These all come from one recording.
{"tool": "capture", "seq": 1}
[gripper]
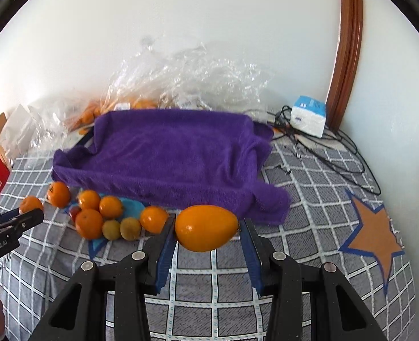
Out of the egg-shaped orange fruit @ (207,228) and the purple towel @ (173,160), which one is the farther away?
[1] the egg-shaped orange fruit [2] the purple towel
[2]

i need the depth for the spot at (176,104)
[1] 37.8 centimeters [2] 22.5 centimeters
[1]

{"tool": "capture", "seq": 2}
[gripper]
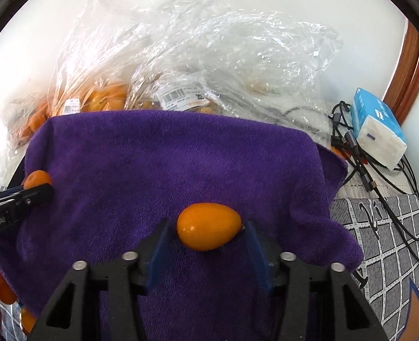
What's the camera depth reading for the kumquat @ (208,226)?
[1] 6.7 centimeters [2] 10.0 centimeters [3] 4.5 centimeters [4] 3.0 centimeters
[2]

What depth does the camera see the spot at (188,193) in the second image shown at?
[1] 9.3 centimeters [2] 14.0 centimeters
[2]

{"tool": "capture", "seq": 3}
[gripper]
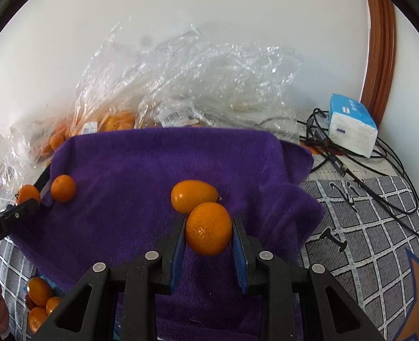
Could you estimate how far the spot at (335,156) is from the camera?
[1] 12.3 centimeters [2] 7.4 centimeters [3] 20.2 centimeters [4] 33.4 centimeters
[3]

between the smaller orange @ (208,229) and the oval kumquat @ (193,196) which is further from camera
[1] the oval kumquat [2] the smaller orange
[1]

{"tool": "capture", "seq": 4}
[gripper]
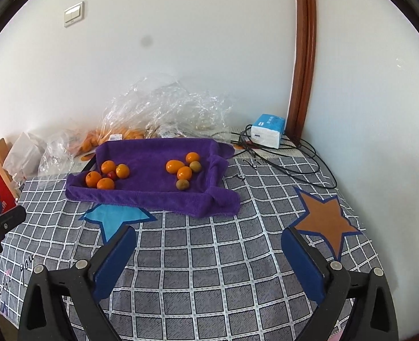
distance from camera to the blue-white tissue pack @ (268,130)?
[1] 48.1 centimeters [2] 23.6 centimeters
[1]

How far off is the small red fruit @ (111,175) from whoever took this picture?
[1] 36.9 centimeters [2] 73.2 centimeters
[1]

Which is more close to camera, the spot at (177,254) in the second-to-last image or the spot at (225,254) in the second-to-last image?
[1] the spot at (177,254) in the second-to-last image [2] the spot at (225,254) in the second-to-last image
[1]

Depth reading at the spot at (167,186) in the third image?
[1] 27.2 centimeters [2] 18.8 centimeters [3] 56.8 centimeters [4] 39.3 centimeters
[2]

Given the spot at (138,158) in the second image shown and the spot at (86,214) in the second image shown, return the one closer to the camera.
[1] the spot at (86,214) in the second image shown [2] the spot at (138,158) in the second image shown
[1]

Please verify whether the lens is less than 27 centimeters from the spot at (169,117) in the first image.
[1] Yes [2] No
[2]

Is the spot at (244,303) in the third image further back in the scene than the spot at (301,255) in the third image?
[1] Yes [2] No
[2]

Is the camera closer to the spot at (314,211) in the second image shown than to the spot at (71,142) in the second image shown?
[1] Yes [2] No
[1]

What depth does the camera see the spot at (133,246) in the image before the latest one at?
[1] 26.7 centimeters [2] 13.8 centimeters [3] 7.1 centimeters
[2]

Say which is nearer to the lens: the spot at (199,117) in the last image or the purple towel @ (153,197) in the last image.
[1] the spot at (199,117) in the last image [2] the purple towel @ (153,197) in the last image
[2]

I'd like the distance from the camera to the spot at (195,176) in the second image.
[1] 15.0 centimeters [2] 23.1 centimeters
[1]

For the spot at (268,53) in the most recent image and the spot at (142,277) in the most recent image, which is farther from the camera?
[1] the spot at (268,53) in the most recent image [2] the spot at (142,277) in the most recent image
[1]

